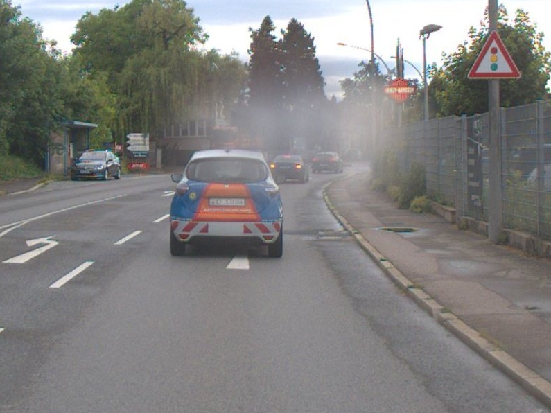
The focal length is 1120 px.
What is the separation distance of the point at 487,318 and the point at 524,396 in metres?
2.82

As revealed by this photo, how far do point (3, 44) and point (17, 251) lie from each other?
32203 mm

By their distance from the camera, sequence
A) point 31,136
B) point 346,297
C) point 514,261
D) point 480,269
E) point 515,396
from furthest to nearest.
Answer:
1. point 31,136
2. point 514,261
3. point 480,269
4. point 346,297
5. point 515,396

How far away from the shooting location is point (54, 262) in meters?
15.2

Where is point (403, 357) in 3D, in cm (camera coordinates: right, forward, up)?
(97, 867, -109)

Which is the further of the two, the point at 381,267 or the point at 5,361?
the point at 381,267

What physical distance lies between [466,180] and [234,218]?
8.30 m

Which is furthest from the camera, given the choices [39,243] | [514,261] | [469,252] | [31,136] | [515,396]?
[31,136]

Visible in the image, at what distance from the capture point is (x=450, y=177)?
82.2ft

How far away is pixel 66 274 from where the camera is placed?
1374 centimetres

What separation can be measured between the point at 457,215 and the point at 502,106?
339 inches

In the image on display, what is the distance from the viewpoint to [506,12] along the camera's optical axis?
104ft

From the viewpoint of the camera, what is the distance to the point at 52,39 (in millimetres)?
61169

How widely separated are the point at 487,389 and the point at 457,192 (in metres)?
16.7

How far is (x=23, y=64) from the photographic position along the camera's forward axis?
4767cm

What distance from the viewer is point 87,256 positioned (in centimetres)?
1626

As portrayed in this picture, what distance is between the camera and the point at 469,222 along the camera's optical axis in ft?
71.7

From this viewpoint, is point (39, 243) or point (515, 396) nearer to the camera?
point (515, 396)

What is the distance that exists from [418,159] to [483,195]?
1046cm

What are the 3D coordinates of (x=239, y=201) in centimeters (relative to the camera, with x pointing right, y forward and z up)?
(-52, 1595, 7)

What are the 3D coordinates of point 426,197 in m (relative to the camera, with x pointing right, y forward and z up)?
(3.67, 27.59, 0.22)

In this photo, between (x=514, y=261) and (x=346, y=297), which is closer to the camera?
(x=346, y=297)

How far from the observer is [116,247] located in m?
17.7
